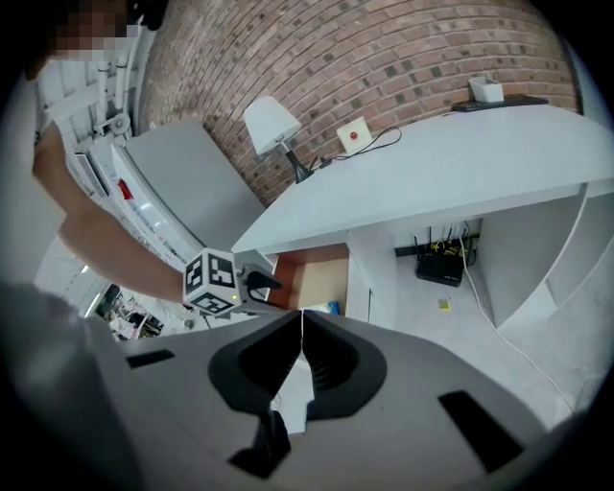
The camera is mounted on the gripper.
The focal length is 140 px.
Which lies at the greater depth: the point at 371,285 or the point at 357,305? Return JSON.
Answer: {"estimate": "point at 371,285"}
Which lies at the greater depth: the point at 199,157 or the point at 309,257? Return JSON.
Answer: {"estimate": "point at 199,157"}
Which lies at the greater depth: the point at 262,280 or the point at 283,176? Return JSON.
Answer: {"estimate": "point at 283,176"}
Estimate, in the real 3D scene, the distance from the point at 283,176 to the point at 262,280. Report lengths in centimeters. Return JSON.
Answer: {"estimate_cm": 73.7}
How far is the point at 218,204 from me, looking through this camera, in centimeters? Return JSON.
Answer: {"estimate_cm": 74.8}
